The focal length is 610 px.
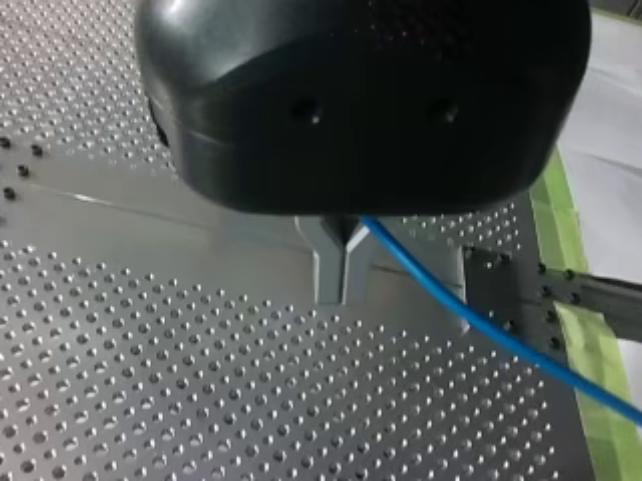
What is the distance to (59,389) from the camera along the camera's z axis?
42.5 cm

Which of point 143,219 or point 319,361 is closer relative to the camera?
point 319,361

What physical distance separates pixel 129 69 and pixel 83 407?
1.337ft

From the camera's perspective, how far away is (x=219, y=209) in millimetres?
571

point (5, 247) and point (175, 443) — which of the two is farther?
point (5, 247)

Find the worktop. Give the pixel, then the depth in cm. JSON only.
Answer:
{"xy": [113, 381], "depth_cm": 43.7}

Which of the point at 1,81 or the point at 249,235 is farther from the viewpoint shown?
the point at 1,81

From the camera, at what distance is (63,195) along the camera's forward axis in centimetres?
53.8

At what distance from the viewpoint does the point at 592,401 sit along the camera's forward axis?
523 millimetres

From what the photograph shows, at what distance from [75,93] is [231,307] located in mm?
305

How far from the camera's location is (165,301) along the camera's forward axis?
49.3 cm

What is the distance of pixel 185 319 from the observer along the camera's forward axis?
482mm

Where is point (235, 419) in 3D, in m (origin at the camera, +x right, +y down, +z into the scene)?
(-0.062, 0.131, 0.437)

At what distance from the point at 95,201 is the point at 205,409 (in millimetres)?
224

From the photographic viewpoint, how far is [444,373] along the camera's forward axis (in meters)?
0.507

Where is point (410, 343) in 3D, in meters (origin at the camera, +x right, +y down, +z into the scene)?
(0.076, 0.088, 0.520)

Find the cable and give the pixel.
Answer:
(504,339)

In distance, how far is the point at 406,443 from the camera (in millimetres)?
460

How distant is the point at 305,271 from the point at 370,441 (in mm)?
163
